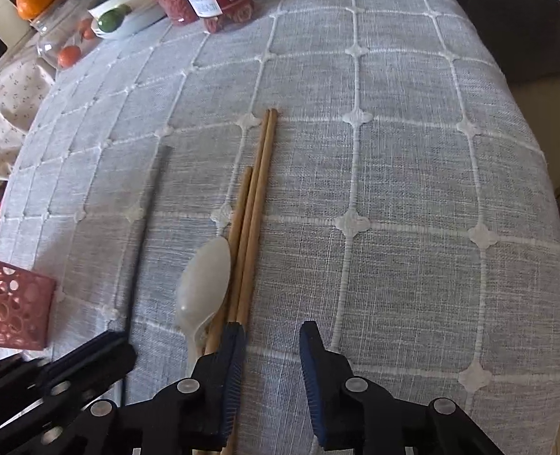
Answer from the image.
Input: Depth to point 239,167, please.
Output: 17.6 cm
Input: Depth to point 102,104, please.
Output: 25.4 cm
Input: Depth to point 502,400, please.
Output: 9.1 cm
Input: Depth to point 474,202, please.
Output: 13.0 cm
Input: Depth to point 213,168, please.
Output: 18.1 cm
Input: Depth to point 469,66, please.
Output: 15.6 cm
